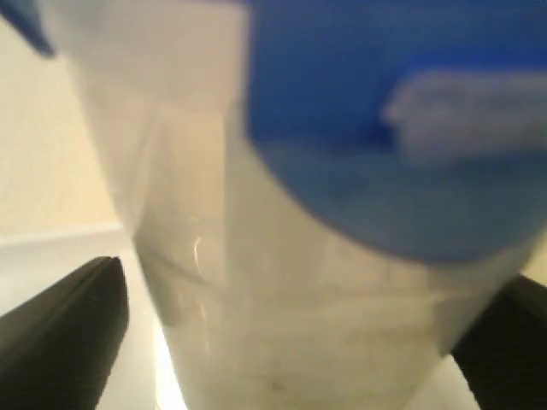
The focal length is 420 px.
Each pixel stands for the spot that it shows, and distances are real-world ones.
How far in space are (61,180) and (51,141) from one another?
4.5 cm

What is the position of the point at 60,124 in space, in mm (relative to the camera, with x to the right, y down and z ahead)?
(-150, -44, 301)

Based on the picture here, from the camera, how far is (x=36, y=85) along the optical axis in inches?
13.43

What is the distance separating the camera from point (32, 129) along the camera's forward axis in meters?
0.30

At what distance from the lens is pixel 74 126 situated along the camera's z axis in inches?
11.75

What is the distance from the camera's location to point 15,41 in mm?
402

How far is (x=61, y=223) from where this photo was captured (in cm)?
22.9

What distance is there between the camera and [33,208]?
0.24 m

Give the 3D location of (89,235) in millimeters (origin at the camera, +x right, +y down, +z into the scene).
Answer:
(-95, 26, 221)

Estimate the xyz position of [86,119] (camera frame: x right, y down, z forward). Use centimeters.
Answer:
(-13.3, -4.8, 30.4)

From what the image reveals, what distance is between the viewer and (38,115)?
0.31 m

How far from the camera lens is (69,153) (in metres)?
0.28

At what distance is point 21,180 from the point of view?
0.846 ft

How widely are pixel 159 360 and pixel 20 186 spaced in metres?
0.15
